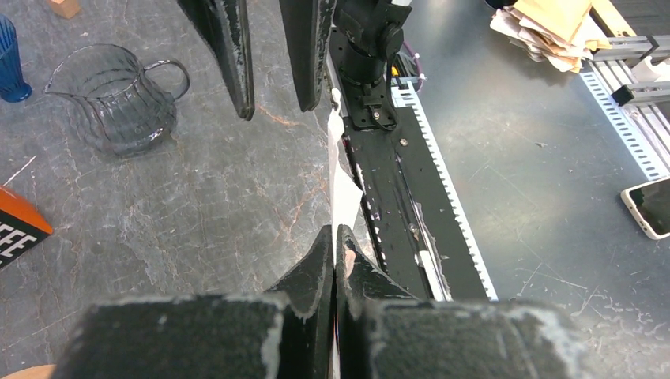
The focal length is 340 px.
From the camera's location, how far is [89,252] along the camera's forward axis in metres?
0.361

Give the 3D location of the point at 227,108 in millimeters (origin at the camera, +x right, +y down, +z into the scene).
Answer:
(-155, -112, 467)

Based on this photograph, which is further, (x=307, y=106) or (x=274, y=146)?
(x=274, y=146)

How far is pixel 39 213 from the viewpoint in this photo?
0.370 metres

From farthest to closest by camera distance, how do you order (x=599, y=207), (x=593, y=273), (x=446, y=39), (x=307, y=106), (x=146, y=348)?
(x=446, y=39) > (x=599, y=207) > (x=593, y=273) > (x=307, y=106) > (x=146, y=348)

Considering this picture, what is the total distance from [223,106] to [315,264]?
1.385 ft

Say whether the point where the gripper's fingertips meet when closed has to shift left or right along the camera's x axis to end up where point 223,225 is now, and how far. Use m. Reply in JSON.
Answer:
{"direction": "left", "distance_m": 0.134}

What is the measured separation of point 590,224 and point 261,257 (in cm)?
45.5

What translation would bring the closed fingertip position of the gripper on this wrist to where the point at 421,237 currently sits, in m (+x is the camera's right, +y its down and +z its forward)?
(0.104, 0.040, 0.282)

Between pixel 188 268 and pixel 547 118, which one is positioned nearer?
pixel 188 268

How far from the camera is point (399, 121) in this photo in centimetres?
50.2

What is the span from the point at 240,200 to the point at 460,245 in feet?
0.917

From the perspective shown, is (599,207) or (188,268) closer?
(188,268)

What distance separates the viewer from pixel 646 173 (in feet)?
1.772

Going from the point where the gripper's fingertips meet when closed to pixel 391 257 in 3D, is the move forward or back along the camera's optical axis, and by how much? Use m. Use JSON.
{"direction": "forward", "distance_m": 0.265}

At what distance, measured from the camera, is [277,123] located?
47.0cm

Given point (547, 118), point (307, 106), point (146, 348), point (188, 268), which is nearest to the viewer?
point (146, 348)

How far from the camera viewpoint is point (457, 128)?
51.6cm

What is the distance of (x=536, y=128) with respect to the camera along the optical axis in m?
0.544

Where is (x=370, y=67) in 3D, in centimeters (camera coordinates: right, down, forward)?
(4.1, -17.0, 47.2)

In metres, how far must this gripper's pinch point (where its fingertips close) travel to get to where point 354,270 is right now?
0.056

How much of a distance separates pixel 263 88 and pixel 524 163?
40.0cm

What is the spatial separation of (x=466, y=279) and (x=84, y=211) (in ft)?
1.472

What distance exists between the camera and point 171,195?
1.321ft

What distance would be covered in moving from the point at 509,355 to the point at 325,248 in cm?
8.5

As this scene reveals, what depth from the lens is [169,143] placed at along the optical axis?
430 mm

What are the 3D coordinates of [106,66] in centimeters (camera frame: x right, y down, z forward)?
(-25.0, -13.2, 36.1)
